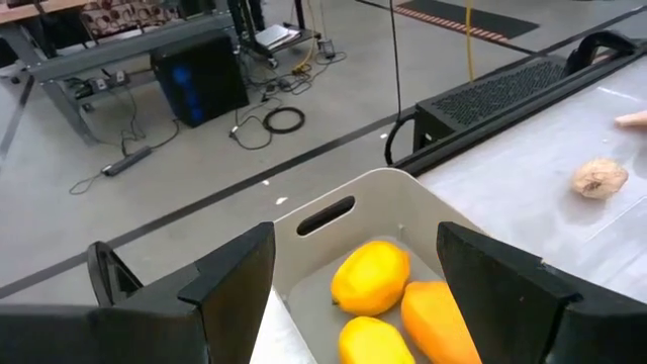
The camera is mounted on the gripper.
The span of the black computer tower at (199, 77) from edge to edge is 51.1 cm.
